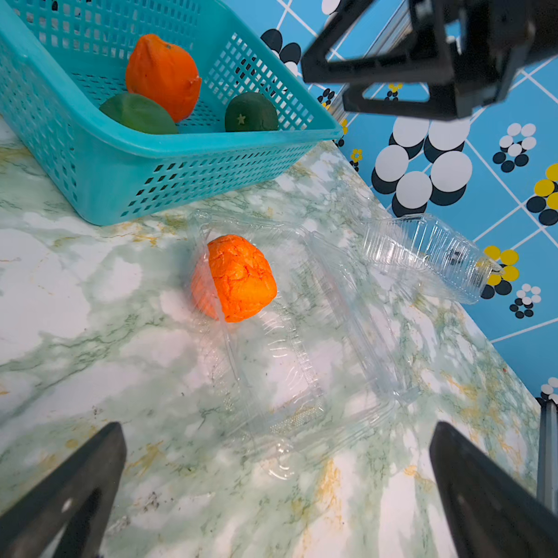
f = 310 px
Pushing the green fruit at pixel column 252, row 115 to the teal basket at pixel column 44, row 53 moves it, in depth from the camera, closer
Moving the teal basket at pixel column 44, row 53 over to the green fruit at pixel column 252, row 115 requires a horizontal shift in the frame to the right.
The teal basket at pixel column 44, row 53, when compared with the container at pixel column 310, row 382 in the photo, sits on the left.
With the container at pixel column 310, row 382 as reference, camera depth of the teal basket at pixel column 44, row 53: closer.
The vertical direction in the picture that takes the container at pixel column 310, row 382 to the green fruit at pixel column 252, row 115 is up.
